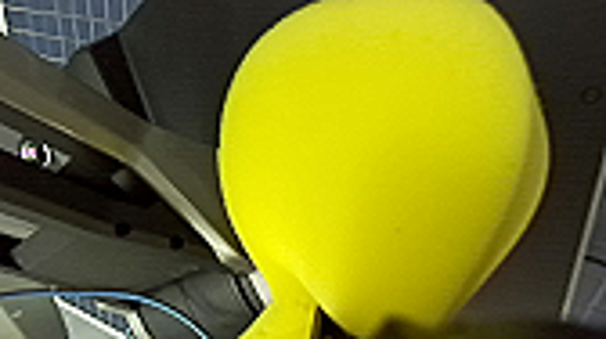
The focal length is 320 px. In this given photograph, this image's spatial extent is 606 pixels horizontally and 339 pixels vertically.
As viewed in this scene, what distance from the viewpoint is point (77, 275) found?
0.21m

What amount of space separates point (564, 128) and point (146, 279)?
0.30 m

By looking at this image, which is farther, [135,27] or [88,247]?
[135,27]

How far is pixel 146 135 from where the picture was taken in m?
0.19

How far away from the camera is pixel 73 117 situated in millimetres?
163

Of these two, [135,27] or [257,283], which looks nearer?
[257,283]

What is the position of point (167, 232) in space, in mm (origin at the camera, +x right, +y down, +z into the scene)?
(-73, 35, 181)

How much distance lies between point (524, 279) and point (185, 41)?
15.22 inches

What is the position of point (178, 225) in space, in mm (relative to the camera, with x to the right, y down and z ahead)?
(-69, 31, 187)

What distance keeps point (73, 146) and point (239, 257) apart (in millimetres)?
111

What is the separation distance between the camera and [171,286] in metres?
0.24

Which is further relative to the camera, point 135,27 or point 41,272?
point 135,27

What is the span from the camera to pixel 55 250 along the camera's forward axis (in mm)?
185

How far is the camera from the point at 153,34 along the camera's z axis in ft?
1.23

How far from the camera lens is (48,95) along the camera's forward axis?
0.15m

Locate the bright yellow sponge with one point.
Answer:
(380, 164)

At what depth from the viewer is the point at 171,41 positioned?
1.181 feet

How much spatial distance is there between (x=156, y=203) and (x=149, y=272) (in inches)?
2.16
